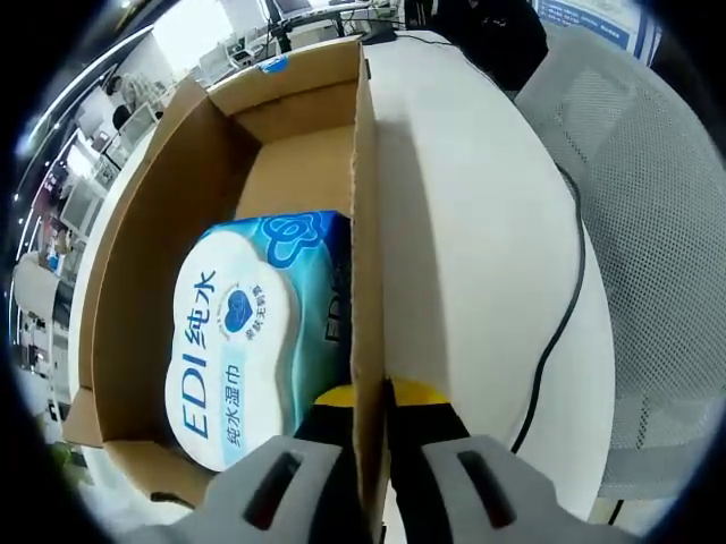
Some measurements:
Order the point at 498,366 and the point at 449,138 by distance to the camera: which is closest? Answer: the point at 498,366
Order the point at 186,220 and the point at 572,370 by distance to the camera: which is closest? Answer: the point at 572,370
Order the point at 289,258 and the point at 487,364 by distance to the camera: which is closest? Answer: the point at 289,258
Between the point at 498,366 and the point at 572,370, how far is it? Report lengths in centimeters. Answer: 5.7 cm
camera to the point at 277,269 distance pls
Report lengths in centimeters. Answer: 9.1 cm
